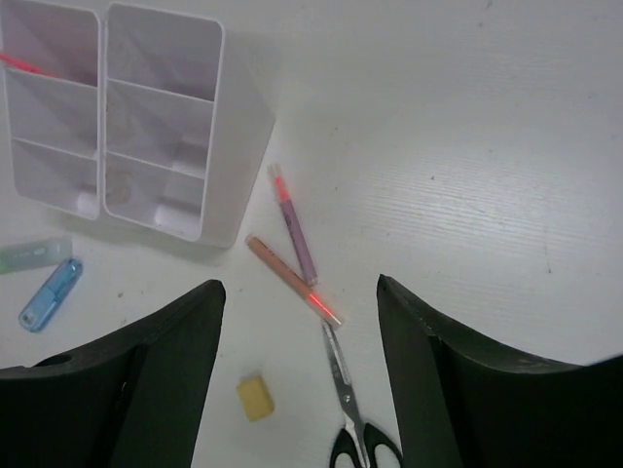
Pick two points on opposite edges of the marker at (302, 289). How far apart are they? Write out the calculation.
Physical size ≈ 11.6 cm
Opposite edges: (247, 236), (339, 325)
Apparent size = sqrt((339 - 247)^2 + (325 - 236)^2) = 128 px
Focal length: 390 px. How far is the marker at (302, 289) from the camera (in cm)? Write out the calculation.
Depth = focal length * physical size / apparent size = 390 * 11.6 / 128 = 35.3 cm
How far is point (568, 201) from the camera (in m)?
0.319
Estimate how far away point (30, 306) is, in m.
0.386
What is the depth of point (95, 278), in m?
0.391
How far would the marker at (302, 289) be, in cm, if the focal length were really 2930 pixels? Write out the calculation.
Depth = focal length * physical size / apparent size = 2930 * 11.6 / 128 = 265.5 cm
